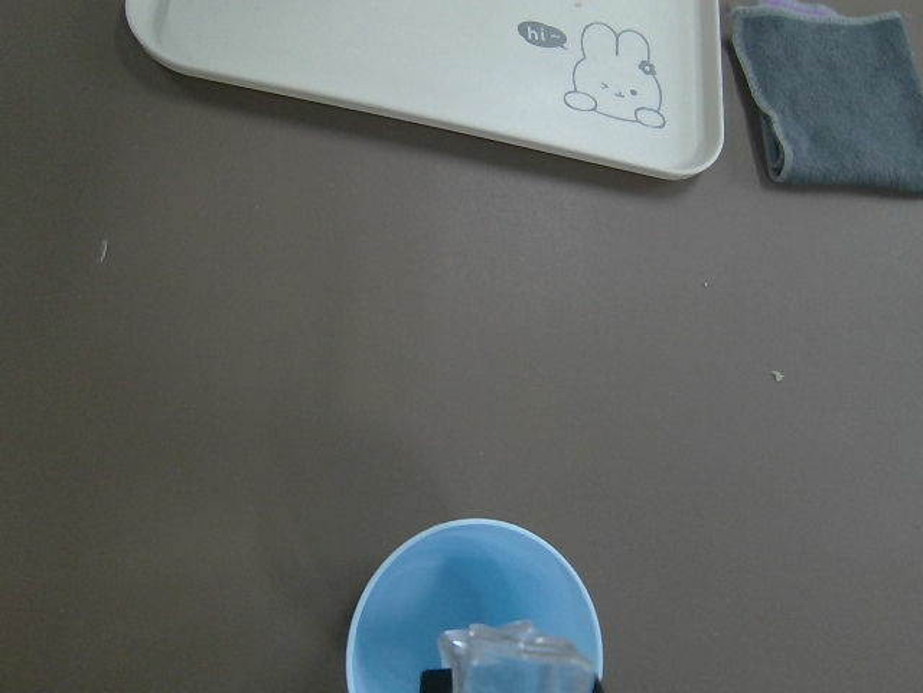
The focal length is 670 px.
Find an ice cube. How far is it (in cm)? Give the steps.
Location: (512, 657)
Opposite edges: (442, 656), (584, 656)
Size in the image = 584 - 442 = 142 px
Actual size: about 3.3 cm
Distance = focal length * actual size / size in the image = 670 * 3.3 / 142 = 15.6 cm
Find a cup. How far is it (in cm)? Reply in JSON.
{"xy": [434, 592], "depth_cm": 26.2}
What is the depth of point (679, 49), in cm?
39.0
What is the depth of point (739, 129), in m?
0.385
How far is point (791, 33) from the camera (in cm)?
40.4
